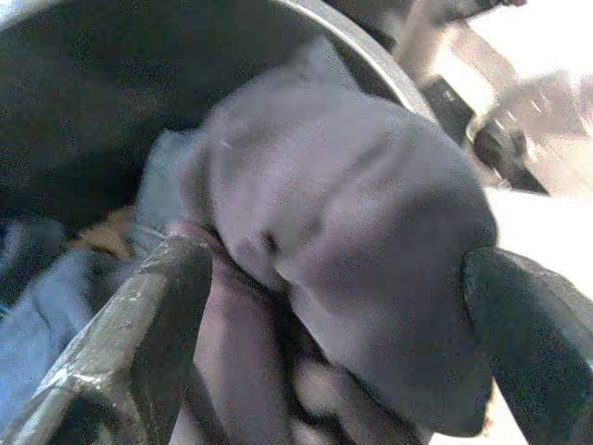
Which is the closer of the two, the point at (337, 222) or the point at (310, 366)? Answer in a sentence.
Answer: Looking at the point at (337, 222) and the point at (310, 366), the camera sits closer to the point at (337, 222).
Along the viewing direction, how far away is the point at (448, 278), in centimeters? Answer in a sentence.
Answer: The distance between the lens and the point at (448, 278) is 9.9 centimeters.
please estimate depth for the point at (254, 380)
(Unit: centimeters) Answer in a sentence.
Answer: The point at (254, 380) is at a depth of 12.1 centimeters.
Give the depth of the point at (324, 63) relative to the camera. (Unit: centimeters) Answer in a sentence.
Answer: Relative to the camera, the point at (324, 63) sits at a depth of 21.7 centimeters.
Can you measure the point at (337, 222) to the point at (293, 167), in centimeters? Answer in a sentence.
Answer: From the point at (337, 222) to the point at (293, 167) it is 2.3 centimeters.
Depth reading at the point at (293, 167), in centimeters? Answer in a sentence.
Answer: The point at (293, 167) appears at a camera distance of 10.8 centimeters.
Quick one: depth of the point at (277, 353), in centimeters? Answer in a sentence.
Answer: The camera sees the point at (277, 353) at a depth of 12.4 centimeters.
